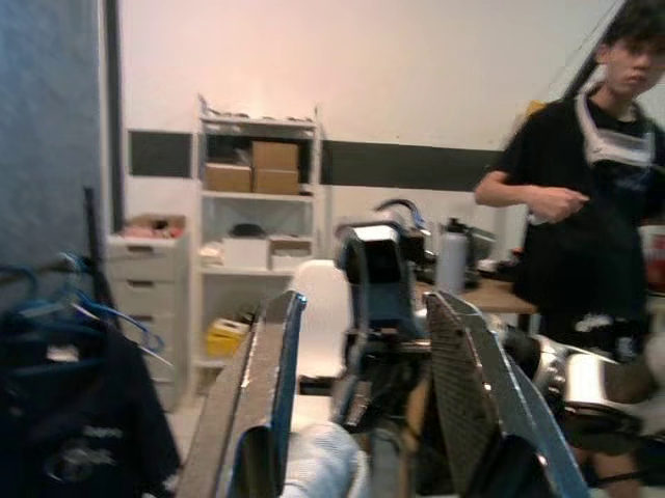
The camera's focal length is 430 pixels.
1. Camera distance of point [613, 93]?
Close to 107.3 cm.
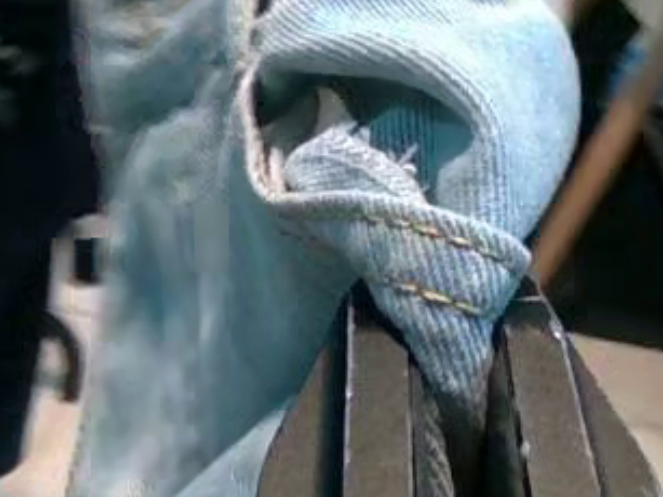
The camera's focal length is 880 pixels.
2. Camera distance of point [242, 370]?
Close to 12.5 cm.
